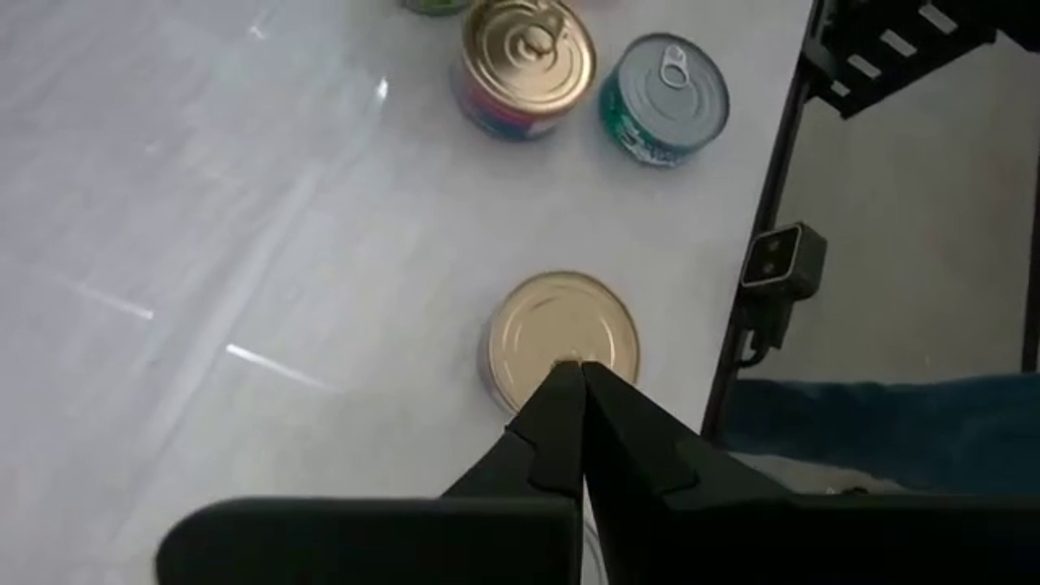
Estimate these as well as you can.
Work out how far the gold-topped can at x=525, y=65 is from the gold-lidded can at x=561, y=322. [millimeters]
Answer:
157 mm.
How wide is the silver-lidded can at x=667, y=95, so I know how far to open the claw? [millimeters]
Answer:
82 mm.
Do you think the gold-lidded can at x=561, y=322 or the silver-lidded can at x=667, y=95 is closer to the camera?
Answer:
The gold-lidded can.
